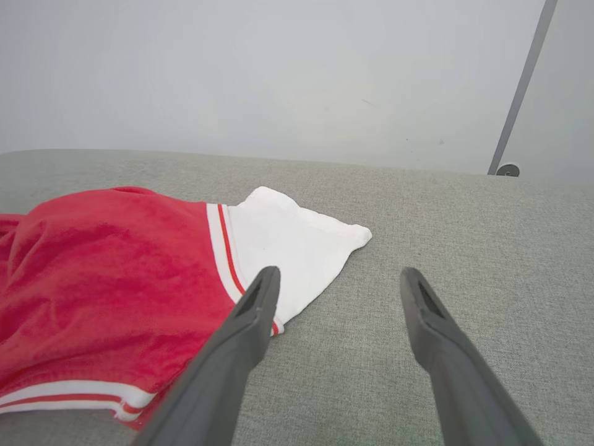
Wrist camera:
Q: how much behind pixel (x=46, y=360) is pixel (x=23, y=113)
A: 20.0 inches
Q: Answer this for the image: pixel (x=66, y=253) closer to the camera than pixel (x=282, y=413)? True or false?
A: false
Q: Which has more distance from the camera: pixel (x=325, y=25) or pixel (x=197, y=291)?
A: pixel (x=325, y=25)
Q: What's the depth to pixel (x=448, y=423)?
A: 2.5 inches
Q: Estimate the true distance between pixel (x=46, y=360) and pixel (x=197, y=291).
A: 3.5 inches
